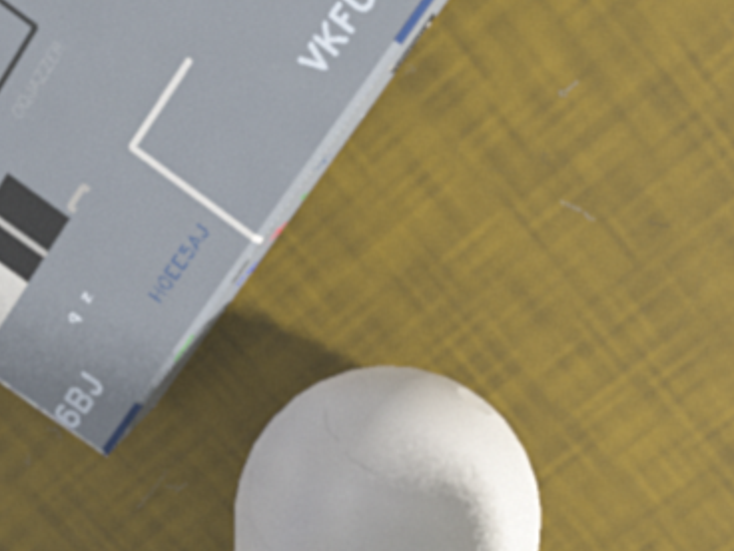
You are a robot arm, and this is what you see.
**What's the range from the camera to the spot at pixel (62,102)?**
approximately 11cm

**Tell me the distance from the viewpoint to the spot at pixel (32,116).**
approximately 11cm

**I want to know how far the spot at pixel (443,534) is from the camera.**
approximately 10cm

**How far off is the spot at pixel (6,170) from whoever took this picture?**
approximately 11cm

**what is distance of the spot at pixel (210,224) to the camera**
approximately 11cm

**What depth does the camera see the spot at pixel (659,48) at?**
approximately 12cm

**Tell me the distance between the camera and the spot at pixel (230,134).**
approximately 11cm

